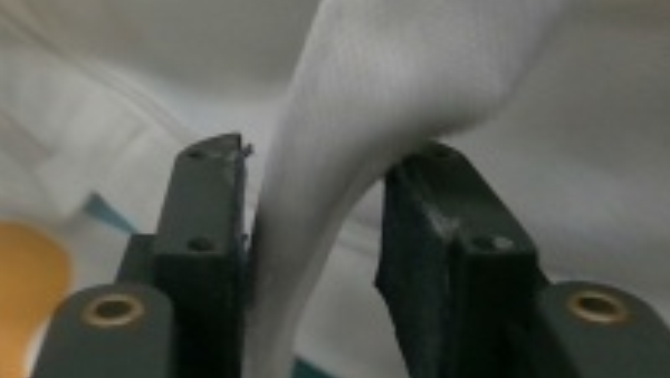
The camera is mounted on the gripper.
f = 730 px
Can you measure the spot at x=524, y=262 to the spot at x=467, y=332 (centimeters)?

0.9 centimeters

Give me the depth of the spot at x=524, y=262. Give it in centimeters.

7.5 centimeters

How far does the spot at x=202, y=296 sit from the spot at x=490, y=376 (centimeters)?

3.1 centimeters

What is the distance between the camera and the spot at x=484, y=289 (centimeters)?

7.5 centimeters

